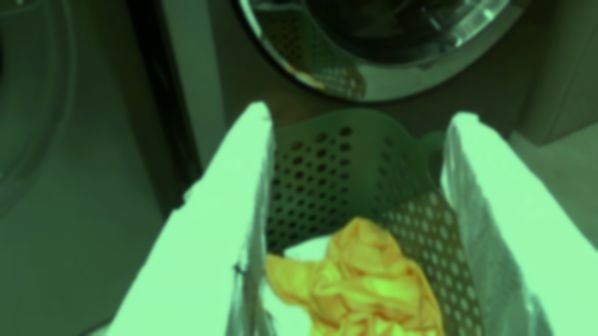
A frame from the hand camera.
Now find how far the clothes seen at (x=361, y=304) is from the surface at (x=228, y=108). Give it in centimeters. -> ~30.7 cm
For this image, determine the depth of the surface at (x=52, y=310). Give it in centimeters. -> ~72.3 cm
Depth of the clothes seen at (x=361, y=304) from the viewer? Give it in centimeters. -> ~64.4 cm
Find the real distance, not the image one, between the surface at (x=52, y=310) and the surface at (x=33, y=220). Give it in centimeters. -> ~18.2 cm
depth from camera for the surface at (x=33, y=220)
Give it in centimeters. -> ~61.1 cm
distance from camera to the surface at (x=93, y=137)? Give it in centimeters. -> ~58.4 cm
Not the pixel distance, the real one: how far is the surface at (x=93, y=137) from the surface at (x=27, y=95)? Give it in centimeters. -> ~8.8 cm
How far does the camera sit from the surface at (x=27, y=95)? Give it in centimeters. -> ~51.8 cm
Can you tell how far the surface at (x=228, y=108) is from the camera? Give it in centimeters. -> ~64.1 cm
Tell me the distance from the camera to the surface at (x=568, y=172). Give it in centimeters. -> ~102.9 cm
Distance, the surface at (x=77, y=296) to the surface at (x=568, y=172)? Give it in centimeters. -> ~96.0 cm
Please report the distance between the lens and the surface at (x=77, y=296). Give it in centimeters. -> ~73.4 cm
